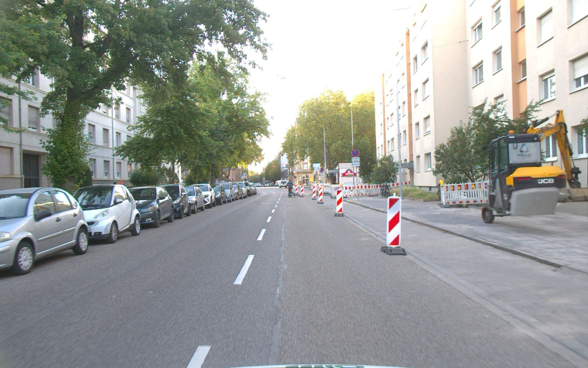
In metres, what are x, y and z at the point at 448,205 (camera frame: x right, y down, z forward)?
(7.28, 1.14, 24.00)

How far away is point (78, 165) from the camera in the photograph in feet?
70.4

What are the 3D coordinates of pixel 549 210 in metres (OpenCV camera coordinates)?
(7.11, 0.79, 14.03)

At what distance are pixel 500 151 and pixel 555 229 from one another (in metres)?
2.94

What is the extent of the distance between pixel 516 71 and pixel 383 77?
3822cm

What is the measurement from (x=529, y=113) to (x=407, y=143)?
22.0 m

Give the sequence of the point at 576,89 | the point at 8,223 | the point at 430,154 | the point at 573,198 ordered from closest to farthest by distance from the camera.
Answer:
the point at 8,223, the point at 573,198, the point at 576,89, the point at 430,154

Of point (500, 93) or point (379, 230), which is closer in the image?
point (379, 230)

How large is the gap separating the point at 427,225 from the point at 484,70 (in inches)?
791

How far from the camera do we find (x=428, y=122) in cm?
3990

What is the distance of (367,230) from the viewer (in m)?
16.1

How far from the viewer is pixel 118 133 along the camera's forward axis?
52444mm

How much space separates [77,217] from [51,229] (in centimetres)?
129

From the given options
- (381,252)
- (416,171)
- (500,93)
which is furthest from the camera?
(416,171)

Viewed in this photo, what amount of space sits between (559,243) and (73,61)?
17761 millimetres

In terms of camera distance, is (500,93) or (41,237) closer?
(41,237)

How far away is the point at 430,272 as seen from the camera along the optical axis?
28.3 ft

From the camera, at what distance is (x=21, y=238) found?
8746mm

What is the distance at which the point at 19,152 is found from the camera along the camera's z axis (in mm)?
32847

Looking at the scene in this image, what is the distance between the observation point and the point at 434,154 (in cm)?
3701

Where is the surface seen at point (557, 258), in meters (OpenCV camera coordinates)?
(4.66, 1.32, 8.89)

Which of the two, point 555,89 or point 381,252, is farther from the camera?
point 555,89

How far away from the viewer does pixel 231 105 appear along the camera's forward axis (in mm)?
61851
